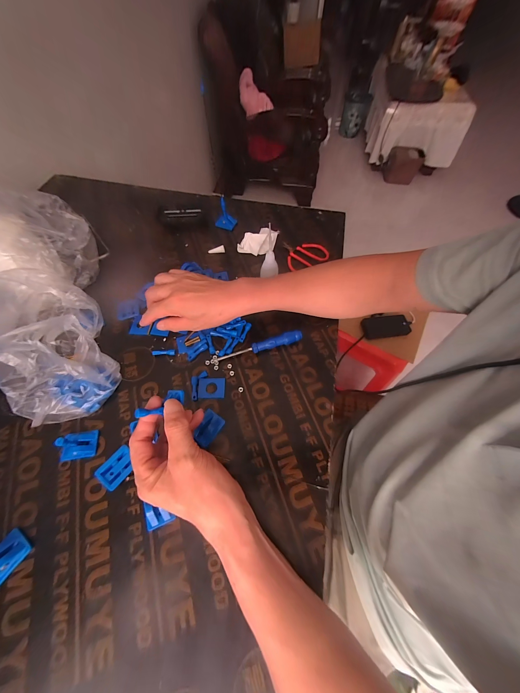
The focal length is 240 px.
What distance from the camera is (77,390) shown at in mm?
341

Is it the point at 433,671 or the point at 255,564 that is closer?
the point at 255,564

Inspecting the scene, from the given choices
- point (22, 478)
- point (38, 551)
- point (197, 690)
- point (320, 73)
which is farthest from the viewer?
point (320, 73)

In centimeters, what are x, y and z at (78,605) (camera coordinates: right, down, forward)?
(-19.7, 28.1, 25.7)

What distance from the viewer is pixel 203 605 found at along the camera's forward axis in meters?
0.255

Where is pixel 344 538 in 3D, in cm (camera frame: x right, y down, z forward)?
(14.9, 33.7, 41.6)

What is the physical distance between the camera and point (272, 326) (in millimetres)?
435

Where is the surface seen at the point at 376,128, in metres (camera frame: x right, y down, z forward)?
(0.862, -1.614, 1.756)

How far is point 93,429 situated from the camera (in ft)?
1.132

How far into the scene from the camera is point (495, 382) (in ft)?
0.822

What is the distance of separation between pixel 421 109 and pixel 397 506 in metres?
2.457

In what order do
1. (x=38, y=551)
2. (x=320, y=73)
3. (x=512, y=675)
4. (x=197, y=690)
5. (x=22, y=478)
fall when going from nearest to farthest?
1. (x=512, y=675)
2. (x=197, y=690)
3. (x=38, y=551)
4. (x=22, y=478)
5. (x=320, y=73)

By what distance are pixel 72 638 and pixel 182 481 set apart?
0.215m

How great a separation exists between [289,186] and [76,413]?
1.903m

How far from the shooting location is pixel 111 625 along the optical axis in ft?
0.823

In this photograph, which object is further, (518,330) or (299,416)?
(299,416)

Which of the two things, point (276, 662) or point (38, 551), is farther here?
point (38, 551)

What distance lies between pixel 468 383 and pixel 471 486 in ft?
0.361

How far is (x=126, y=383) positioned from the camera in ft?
1.239

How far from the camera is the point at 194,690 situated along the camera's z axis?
0.229 metres

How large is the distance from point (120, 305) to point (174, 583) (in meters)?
0.420

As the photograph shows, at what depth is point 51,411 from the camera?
0.333m

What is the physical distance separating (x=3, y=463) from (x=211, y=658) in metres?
0.347
